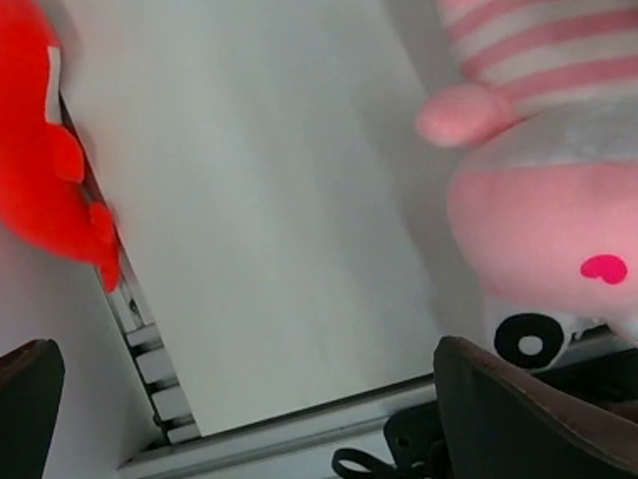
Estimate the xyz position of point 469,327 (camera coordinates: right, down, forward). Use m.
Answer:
(0.082, 0.048, 0.367)

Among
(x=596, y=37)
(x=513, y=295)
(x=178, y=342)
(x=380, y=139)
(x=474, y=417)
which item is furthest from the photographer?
(x=178, y=342)

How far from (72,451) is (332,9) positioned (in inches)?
13.07

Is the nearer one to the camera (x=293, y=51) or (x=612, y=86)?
(x=612, y=86)

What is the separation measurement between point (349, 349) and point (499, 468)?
0.282 metres

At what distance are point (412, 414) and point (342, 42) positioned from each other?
21.3 cm

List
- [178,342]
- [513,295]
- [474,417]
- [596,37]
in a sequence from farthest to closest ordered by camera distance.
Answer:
[178,342], [513,295], [596,37], [474,417]

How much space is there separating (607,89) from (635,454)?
0.716ft

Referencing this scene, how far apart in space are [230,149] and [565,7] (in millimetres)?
199

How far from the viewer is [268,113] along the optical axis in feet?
1.273

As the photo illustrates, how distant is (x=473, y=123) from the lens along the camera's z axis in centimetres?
29.0

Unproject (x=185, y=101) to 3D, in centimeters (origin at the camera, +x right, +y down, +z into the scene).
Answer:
(-8.4, -8.6, 40.4)

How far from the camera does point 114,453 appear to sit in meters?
0.466

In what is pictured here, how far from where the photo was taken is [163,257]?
42.6cm

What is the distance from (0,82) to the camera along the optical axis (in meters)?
0.377

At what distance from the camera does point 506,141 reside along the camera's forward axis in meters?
0.280

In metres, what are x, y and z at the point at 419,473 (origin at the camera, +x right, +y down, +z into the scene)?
(0.058, 0.137, 0.385)

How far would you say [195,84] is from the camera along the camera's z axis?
40.1 cm

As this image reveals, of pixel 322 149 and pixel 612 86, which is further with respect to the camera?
pixel 322 149

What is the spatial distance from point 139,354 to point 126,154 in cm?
14.9

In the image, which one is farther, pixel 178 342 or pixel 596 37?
pixel 178 342

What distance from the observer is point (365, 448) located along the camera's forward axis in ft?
1.301

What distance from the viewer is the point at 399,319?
14.95 inches
